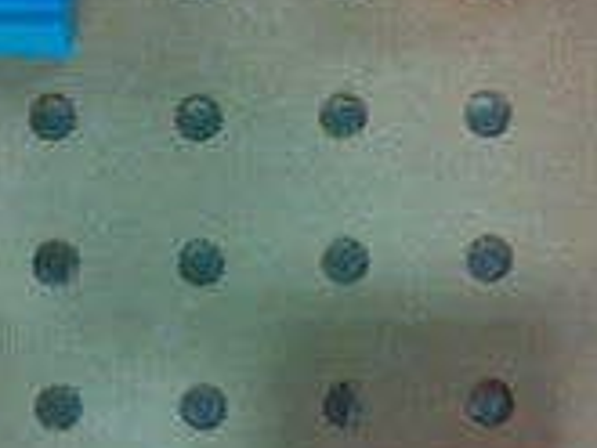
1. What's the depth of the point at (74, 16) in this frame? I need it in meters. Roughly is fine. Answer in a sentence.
The point at (74, 16) appears at a camera distance of 0.18 meters.
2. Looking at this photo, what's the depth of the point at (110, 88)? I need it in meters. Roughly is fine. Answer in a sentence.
The depth of the point at (110, 88) is 0.19 meters.
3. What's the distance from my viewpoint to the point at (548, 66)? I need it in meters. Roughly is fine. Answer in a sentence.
The point at (548, 66) sits 0.20 meters from the camera.
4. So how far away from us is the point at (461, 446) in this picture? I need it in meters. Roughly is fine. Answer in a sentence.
The depth at the point at (461, 446) is 0.19 meters.
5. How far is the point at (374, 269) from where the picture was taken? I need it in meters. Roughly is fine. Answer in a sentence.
The point at (374, 269) appears at a camera distance of 0.19 meters.
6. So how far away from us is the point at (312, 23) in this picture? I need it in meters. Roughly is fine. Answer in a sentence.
The point at (312, 23) lies at roughly 0.19 meters from the camera.
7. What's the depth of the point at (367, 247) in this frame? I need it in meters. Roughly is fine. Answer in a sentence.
Looking through the camera, the point at (367, 247) is about 0.19 meters away.
